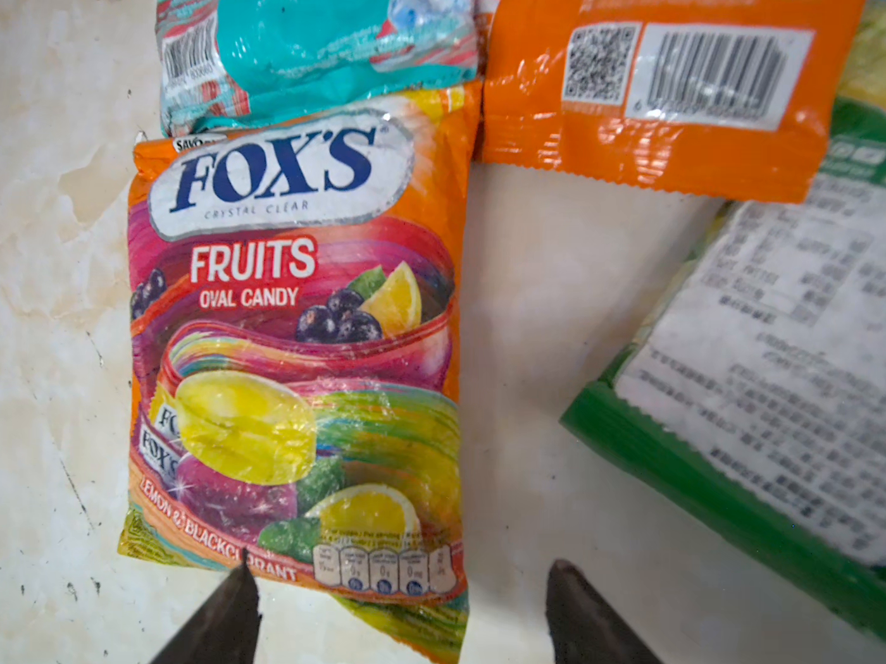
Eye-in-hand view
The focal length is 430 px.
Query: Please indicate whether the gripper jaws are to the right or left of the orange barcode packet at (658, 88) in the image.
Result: Left.
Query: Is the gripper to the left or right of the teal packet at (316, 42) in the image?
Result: Right.
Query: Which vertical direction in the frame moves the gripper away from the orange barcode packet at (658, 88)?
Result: Down.
